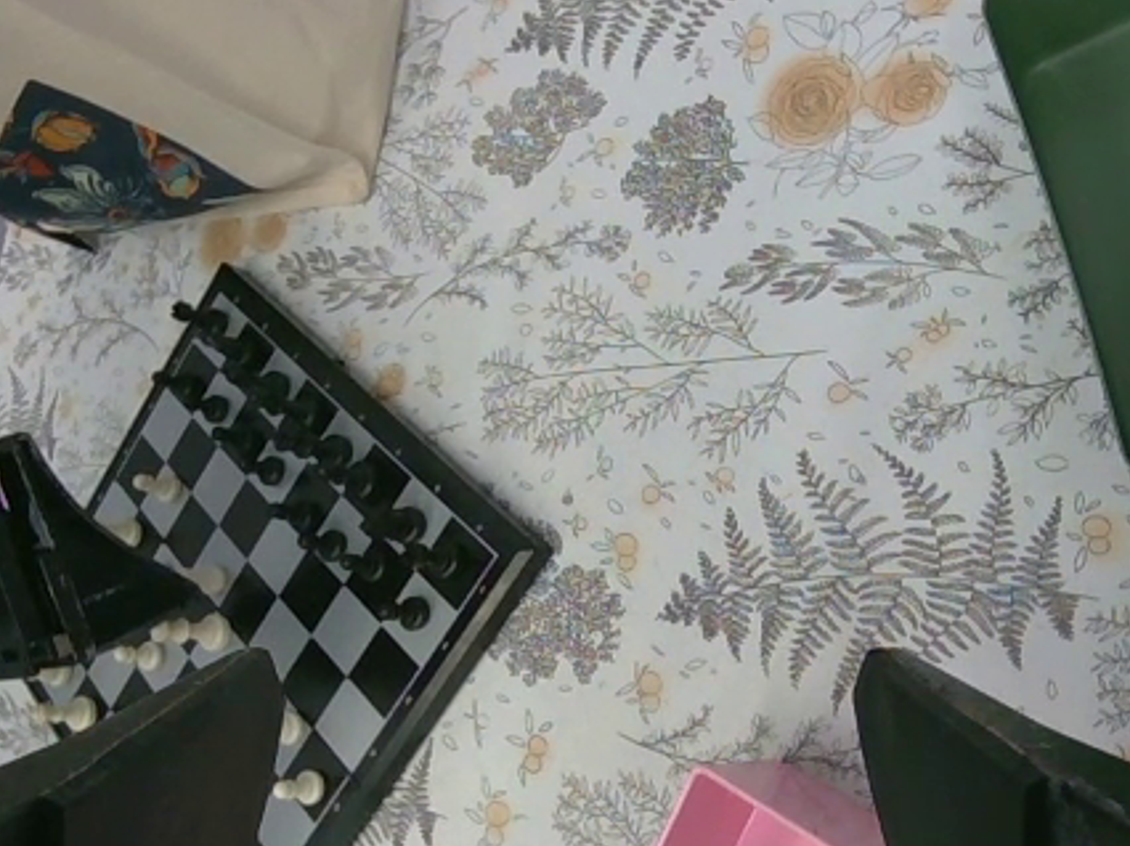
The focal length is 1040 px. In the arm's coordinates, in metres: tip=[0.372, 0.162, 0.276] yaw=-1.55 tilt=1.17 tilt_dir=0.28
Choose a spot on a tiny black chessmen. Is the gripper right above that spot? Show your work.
Tiny black chessmen: pixel (271, 481)
Spot straight below the gripper: (956, 742)
Error right in the image ≈ -0.321 m
Error up in the image ≈ 0.140 m
Image right, in the arm's axes = (cos(yaw), sin(yaw)) = (cos(-1.55), sin(-1.55)) = (0.021, -1.000)
Image up, in the arm's axes = (-sin(yaw), cos(yaw)) = (1.000, 0.021)
Move = error right × image right + error up × image up = -0.321 × (0.021, -1.000) + 0.140 × (1.000, 0.021) = (0.133, 0.324) m
Target = tip + move = (0.372, 0.162) + (0.133, 0.324) = (0.505, 0.486) m
Distance to move = √(0.133² + 0.324²) = 0.350 m
Lined up (within 0.02 m)? 0.350 ≥ 0.02, so no
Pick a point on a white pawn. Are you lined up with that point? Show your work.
White pawn: pixel (306, 788)
Spot straight below the gripper: (956, 742)
Error right in the image ≈ -0.295 m
Error up in the image ≈ -0.015 m
Image right, in the arm's axes = (cos(yaw), sin(yaw)) = (cos(-1.55), sin(-1.55)) = (0.021, -1.000)
Image up, in the arm's axes = (-sin(yaw), cos(yaw)) = (1.000, 0.021)
Move = error right × image right + error up × image up = -0.295 × (0.021, -1.000) + (-0.015) × (1.000, 0.021) = (-0.021, 0.295) m
Target = tip + move = (0.372, 0.162) + (-0.021, 0.295) = (0.351, 0.457) m
Distance to move = √((-0.021)² + 0.295²) = 0.296 m
Lined up (within 0.02 m)? 0.296 ≥ 0.02, so no
